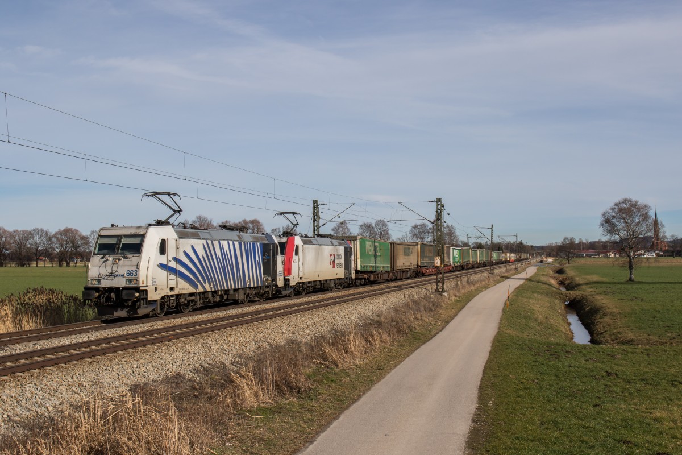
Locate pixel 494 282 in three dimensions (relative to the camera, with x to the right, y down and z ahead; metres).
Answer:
(15.57, 5.63, 52.66)

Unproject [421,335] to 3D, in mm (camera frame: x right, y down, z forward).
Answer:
(2904, 3862, 18578)

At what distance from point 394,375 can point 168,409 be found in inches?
204

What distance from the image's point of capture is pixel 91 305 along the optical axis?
68.7 ft

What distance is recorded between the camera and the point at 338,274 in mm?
37406

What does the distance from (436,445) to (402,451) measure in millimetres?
589

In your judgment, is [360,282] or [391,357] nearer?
[391,357]

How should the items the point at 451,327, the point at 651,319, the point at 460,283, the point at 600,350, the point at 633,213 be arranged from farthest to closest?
the point at 633,213 → the point at 460,283 → the point at 651,319 → the point at 451,327 → the point at 600,350

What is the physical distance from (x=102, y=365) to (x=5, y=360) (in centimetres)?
219

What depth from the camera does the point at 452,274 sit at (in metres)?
64.4

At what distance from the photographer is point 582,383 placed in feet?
39.2

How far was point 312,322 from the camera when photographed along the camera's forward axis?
20.5 meters

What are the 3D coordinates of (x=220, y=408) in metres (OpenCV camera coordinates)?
(-2.10, 3.16, 9.03)

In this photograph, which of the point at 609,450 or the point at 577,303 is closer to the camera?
the point at 609,450

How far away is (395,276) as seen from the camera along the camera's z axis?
50.5 metres

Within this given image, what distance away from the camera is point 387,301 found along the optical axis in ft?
95.6

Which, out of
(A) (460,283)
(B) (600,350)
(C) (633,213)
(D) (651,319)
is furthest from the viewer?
(C) (633,213)

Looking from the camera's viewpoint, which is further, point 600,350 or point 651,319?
point 651,319

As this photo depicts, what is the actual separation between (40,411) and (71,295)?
1655 centimetres

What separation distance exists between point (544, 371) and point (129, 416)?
982 cm

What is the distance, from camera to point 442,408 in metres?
9.32

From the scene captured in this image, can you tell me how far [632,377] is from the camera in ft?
42.0

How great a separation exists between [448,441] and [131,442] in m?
4.37
